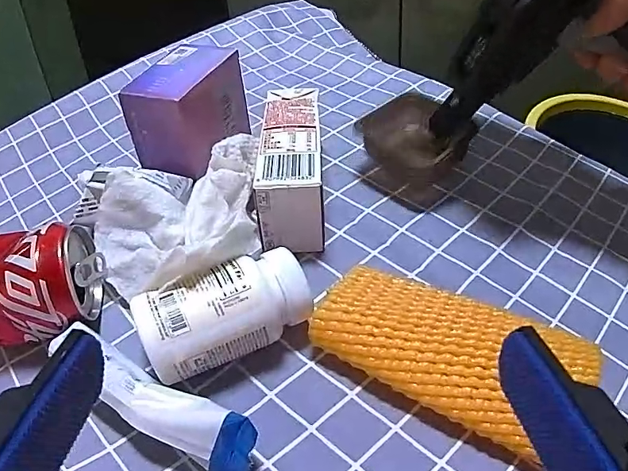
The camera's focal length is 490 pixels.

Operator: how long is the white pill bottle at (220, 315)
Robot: 0.083 meters
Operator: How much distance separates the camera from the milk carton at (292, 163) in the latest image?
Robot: 0.278 meters
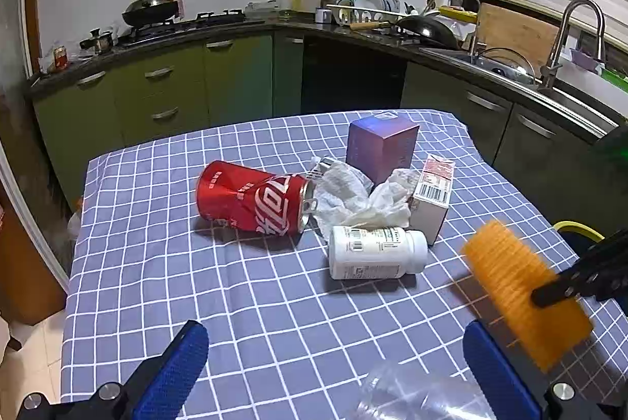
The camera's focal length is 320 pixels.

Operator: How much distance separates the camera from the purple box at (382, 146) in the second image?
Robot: 0.349 meters
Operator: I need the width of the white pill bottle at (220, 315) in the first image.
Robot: 0.045 meters
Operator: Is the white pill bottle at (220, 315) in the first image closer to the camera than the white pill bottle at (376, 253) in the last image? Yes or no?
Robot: yes
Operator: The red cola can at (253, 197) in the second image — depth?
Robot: 0.285 meters
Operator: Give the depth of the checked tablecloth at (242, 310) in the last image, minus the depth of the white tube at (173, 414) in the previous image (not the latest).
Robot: 0.061 meters
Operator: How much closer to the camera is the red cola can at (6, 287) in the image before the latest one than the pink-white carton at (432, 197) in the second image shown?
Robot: 0.084 meters
